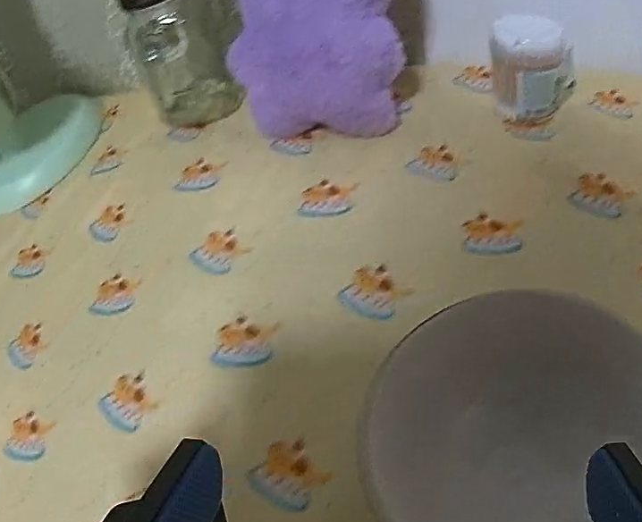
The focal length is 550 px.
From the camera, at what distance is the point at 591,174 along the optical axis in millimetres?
345

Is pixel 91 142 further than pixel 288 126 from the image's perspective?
Yes

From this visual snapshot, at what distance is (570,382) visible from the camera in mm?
211

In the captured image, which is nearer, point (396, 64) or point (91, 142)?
point (396, 64)

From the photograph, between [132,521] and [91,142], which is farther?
[91,142]

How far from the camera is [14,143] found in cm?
50.4

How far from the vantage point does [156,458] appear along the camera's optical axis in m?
0.288

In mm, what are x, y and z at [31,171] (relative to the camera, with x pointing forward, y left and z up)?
(483, 285, 91)

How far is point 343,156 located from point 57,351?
9.90 inches

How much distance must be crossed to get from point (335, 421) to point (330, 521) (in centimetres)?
5.4

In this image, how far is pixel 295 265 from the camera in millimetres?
351

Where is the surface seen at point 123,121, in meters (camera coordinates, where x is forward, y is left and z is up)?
(0.519, 0.201, 0.141)

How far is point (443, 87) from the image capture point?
0.439 meters

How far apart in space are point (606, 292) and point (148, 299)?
292 millimetres

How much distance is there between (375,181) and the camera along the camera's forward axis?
382mm

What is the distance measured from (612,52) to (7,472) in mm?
572

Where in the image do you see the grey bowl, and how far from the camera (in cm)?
(524,442), 19.9 cm

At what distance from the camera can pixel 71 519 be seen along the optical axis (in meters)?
0.274
